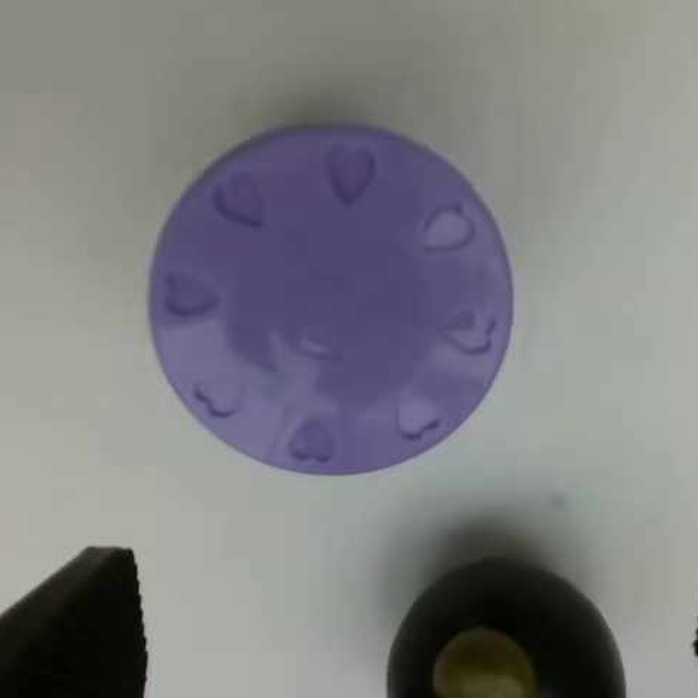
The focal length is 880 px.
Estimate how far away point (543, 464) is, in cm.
24.3
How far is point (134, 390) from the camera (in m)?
0.236
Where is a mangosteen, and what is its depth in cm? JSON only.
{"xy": [506, 646], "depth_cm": 20.3}
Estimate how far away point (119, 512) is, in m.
0.247
